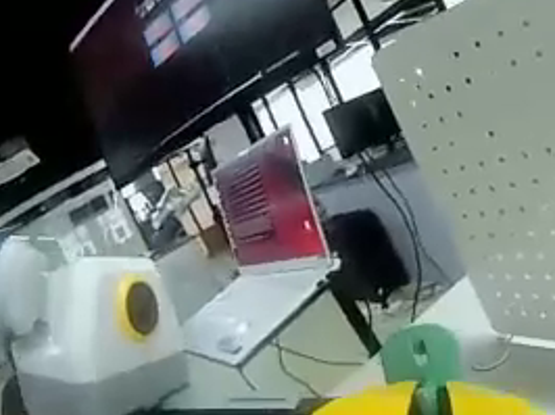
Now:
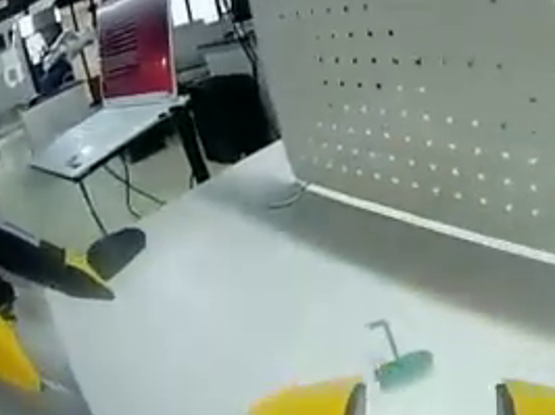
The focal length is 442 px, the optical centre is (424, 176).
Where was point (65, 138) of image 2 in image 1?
[208, 313]
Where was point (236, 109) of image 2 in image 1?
[367, 247]
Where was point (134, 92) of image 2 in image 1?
[277, 259]
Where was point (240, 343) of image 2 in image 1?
out of view
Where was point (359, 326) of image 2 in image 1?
out of view
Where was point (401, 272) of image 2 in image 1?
out of view
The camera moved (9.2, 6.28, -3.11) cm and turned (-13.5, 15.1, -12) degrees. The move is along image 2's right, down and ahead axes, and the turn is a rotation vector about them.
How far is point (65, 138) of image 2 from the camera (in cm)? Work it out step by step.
Match in image 1: (208, 313)
Lens distortion: too large to triangulate
Depth by eye ≈ 68.4 cm
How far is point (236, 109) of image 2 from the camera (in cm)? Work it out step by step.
Match in image 1: (367, 247)
Lens distortion: too large to triangulate
Depth by eye ≈ 247.6 cm
